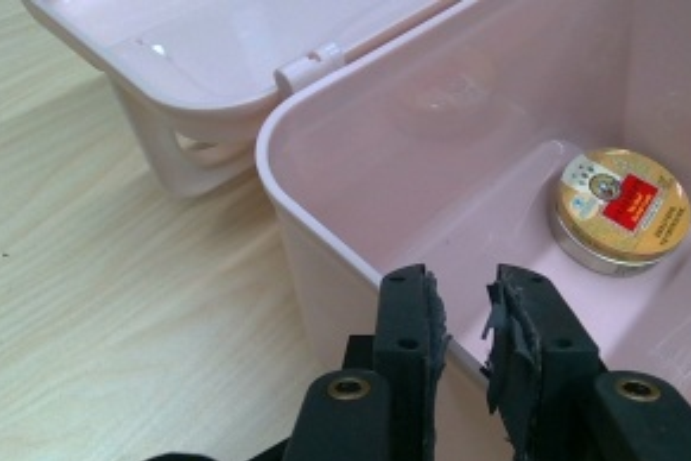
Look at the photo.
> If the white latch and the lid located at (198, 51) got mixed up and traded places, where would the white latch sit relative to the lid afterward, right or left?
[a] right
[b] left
[b]
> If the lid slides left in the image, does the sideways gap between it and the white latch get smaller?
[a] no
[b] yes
[a]
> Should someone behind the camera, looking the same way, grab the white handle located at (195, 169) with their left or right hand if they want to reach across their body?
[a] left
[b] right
[b]
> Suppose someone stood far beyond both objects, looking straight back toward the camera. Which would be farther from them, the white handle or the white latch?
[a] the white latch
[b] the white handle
[a]
